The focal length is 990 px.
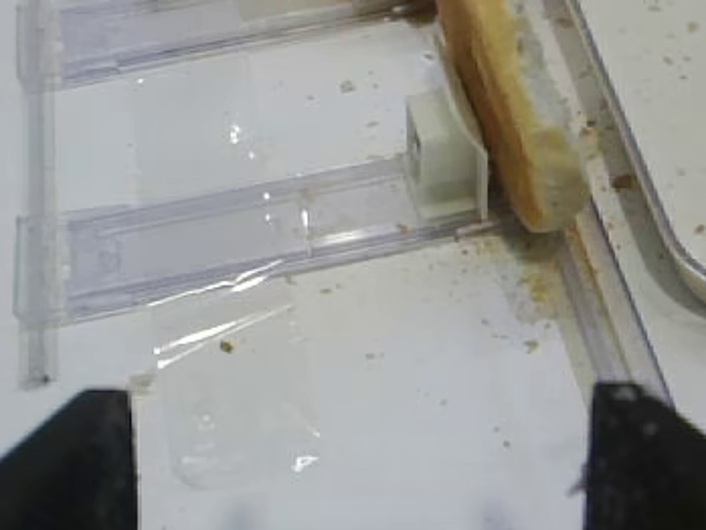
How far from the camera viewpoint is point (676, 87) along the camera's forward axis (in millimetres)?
344

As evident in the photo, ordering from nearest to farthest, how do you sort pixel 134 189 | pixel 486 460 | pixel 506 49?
pixel 506 49
pixel 486 460
pixel 134 189

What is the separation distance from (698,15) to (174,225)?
0.667ft

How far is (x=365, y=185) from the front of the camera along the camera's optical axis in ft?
1.104

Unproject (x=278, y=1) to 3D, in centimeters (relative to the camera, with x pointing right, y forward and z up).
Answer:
(-2.9, 38.5, 10.3)

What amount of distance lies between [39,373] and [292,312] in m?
0.081

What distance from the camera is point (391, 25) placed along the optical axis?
14.68 inches

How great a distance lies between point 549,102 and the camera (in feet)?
0.821

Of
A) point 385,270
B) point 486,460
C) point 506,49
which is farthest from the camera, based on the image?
point 385,270

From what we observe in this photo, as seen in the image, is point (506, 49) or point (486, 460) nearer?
point (506, 49)

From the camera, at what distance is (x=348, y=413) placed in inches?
11.63

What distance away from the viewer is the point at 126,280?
32.6 cm

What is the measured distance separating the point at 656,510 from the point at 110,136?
0.963ft

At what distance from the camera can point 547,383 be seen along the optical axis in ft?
0.966

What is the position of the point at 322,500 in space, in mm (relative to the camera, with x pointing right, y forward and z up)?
(-9, 283, -66)

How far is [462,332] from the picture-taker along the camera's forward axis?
30.5 centimetres

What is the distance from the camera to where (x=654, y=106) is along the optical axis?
1.118ft

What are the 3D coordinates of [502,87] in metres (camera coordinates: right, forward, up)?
(0.039, 0.255, 0.046)

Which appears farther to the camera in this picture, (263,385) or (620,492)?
(263,385)

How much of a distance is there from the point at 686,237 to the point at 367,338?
0.348 ft

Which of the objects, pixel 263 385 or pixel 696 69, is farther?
pixel 696 69

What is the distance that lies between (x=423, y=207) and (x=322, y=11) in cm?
10.5

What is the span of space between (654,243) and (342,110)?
4.61 inches
